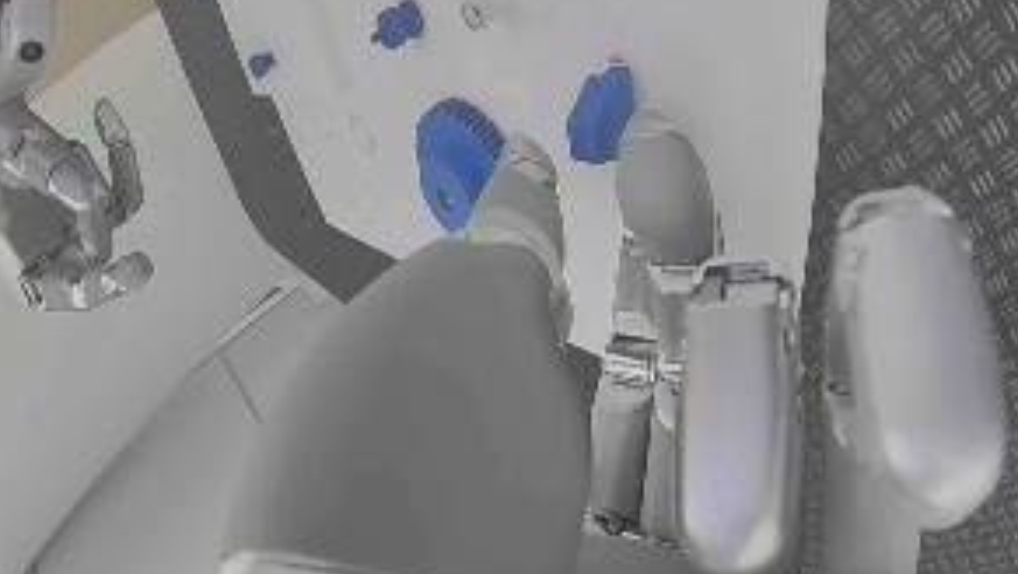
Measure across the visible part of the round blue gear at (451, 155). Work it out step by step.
Actual size ≈ 4.2 cm
Edges: (428, 199), (476, 110)
Size in pixels = √((476 - 428)² + (199 - 110)²) = 101 px
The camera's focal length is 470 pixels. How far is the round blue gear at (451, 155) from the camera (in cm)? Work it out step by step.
Distance from the camera = focal length × actual size / size in pixels = 470 × 4.2 / 101 = 19.5 cm
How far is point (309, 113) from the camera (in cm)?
29.6
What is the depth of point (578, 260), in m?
0.198
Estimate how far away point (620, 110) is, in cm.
13.4
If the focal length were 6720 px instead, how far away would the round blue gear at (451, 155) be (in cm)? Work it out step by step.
Distance from the camera = focal length × actual size / size in pixels = 6720 × 4.2 / 101 = 279.4 cm
